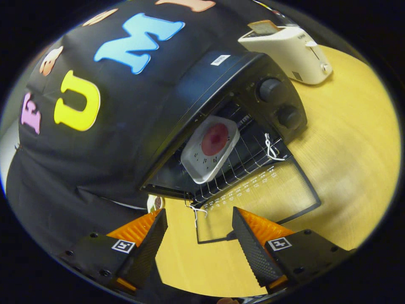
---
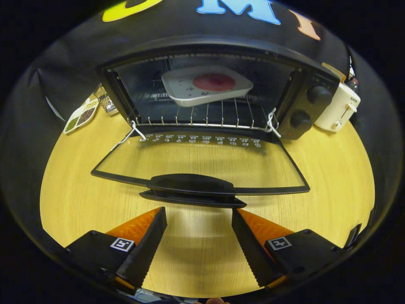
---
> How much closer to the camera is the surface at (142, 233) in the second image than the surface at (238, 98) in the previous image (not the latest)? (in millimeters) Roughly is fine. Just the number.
64
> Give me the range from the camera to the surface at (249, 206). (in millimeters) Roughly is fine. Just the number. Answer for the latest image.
177
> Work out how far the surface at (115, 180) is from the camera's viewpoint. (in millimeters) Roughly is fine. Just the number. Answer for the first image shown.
692
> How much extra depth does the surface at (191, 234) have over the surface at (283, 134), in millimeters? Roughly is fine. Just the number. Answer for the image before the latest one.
118
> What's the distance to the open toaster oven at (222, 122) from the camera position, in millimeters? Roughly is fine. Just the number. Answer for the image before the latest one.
296
